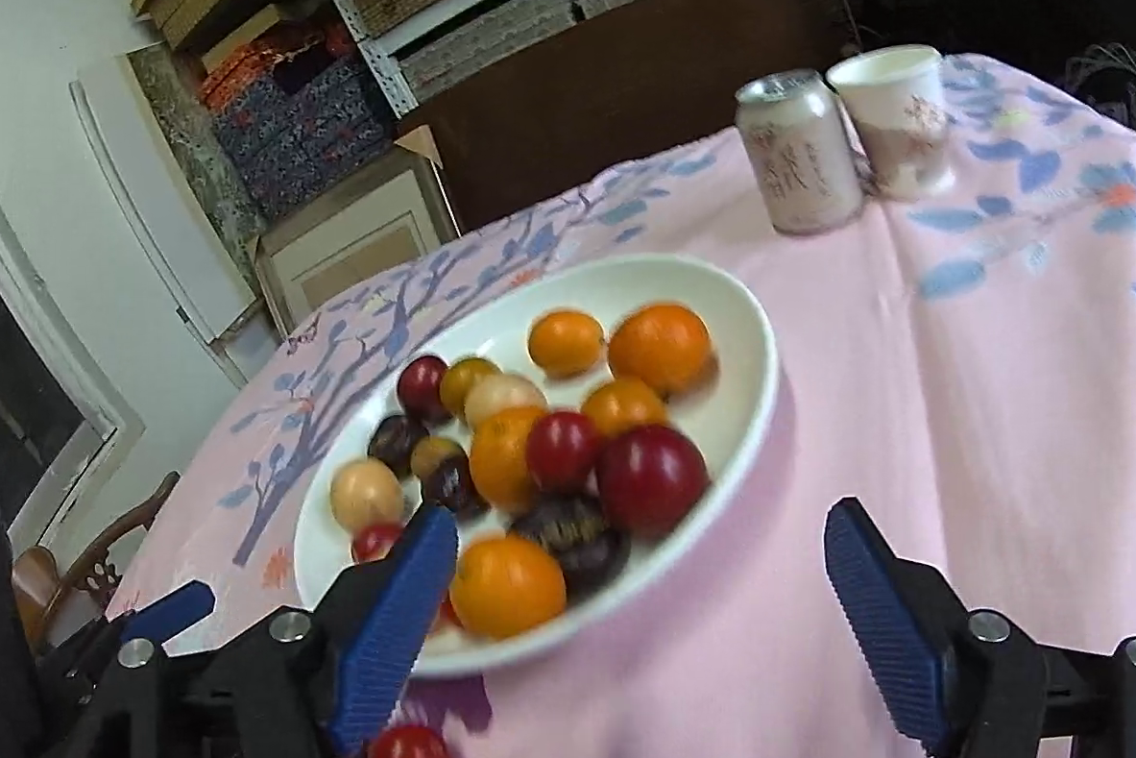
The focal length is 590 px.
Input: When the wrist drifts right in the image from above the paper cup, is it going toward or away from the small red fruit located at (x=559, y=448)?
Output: away from
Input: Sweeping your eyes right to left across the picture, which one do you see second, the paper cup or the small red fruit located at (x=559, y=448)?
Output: the small red fruit
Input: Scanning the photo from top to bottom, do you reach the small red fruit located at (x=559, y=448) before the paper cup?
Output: no
